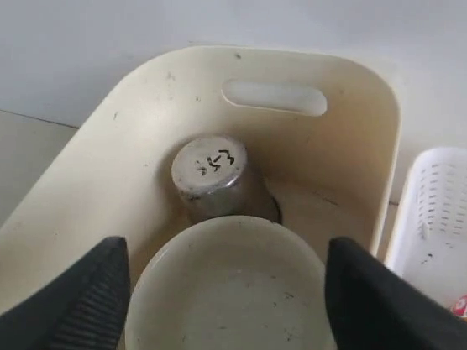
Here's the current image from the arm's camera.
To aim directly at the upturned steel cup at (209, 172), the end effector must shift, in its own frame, down.
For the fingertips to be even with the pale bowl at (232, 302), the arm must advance 0.138 metres.
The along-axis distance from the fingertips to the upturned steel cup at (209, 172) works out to 0.161 metres.
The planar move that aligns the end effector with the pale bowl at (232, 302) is 0.005 metres to the right and 0.130 metres down.
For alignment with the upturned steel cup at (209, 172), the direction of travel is left.
